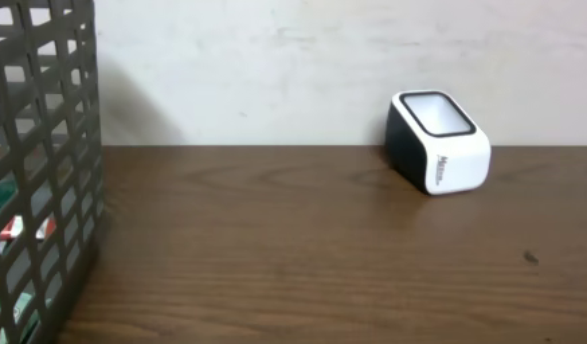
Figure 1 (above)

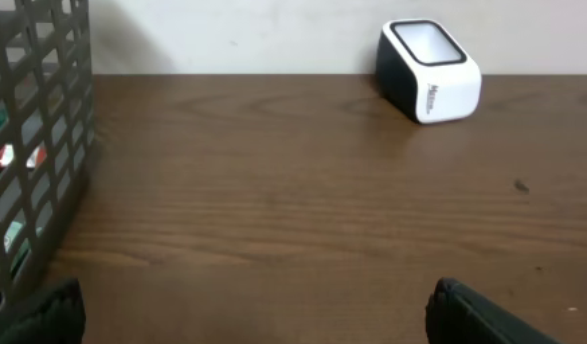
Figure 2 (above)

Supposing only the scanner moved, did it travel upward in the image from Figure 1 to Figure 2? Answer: yes
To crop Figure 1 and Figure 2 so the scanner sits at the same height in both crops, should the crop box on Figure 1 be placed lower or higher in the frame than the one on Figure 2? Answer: lower
